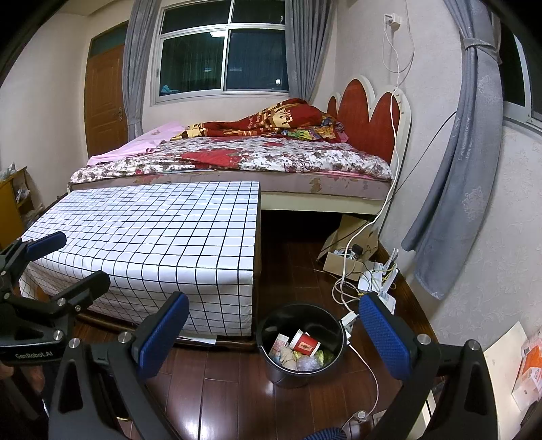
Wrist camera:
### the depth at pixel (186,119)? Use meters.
1.959 m.

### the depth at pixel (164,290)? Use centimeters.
The depth is 42.5 cm.

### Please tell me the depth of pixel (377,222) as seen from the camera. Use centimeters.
Roughly 111.3 cm.

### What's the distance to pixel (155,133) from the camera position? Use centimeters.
Roughly 164.2 cm.

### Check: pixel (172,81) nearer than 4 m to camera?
Yes

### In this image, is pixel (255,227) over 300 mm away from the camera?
Yes

